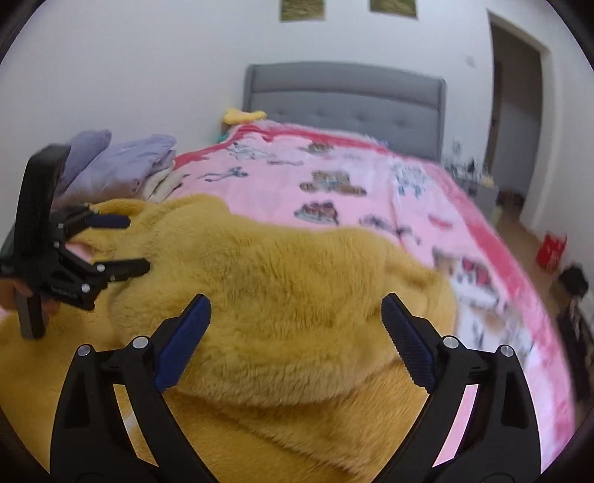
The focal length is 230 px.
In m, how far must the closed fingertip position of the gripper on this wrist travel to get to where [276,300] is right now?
0.018

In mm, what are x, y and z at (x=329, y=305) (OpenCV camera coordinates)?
(21, 44, 137)

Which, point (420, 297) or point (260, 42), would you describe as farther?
point (260, 42)

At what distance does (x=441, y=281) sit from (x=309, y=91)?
1.652 metres

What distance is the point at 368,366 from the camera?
0.397ft

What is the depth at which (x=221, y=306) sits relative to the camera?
14.5cm

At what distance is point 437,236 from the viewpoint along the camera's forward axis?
41.8 cm

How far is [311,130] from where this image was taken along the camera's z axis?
1.271 meters

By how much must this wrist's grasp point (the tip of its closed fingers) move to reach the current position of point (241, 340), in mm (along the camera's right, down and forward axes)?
(-34, 28, -2)

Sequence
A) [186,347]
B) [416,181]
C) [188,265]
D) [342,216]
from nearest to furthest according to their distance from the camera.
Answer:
1. [186,347]
2. [188,265]
3. [342,216]
4. [416,181]

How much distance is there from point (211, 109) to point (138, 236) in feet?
4.518

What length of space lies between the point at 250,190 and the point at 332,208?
23.1 cm

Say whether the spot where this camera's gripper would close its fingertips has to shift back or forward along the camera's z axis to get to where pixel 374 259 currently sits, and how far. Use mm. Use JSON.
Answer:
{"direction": "forward", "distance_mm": 30}

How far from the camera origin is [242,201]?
531mm

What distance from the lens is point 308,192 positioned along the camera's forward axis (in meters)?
0.582

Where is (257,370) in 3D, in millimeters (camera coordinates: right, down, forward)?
(-22, 78, 114)

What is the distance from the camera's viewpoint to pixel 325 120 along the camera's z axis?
4.732ft

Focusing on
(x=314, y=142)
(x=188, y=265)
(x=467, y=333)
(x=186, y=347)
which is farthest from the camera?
(x=314, y=142)

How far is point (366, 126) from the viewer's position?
137.4 cm

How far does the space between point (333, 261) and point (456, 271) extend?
1.006 ft

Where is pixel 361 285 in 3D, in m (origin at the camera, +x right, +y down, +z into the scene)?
(0.044, 0.033, 0.146)

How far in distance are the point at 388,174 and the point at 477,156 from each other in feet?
4.290

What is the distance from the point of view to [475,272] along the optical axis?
0.319 m

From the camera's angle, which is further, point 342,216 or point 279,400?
point 342,216

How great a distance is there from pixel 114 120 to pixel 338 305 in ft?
3.560

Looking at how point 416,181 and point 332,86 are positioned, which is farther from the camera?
point 332,86

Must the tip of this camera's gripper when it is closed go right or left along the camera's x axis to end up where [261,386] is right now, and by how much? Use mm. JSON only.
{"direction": "left", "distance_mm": 21}
